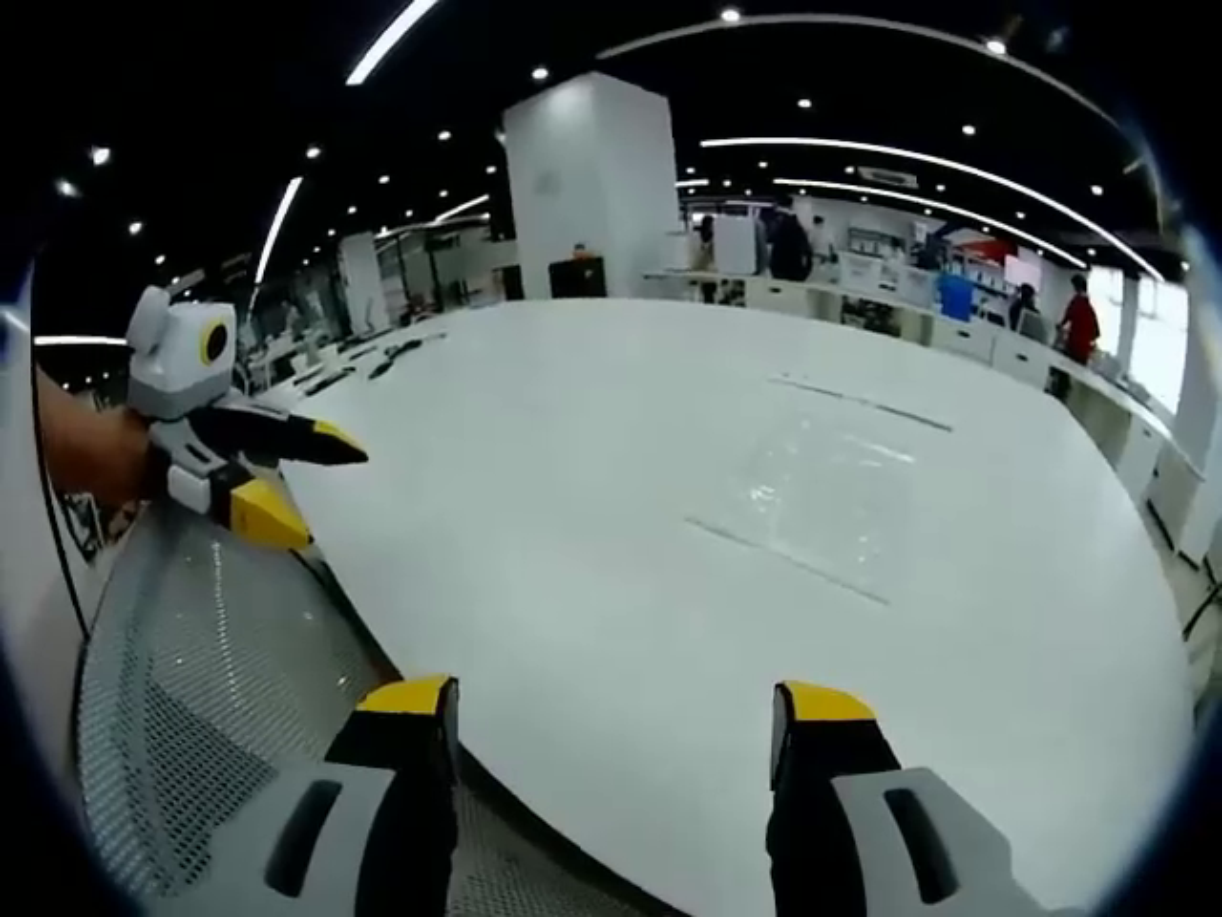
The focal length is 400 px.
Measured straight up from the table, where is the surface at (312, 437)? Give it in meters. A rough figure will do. 0.12 m
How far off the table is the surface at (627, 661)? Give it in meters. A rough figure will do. 0.00 m
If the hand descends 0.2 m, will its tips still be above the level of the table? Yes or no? no
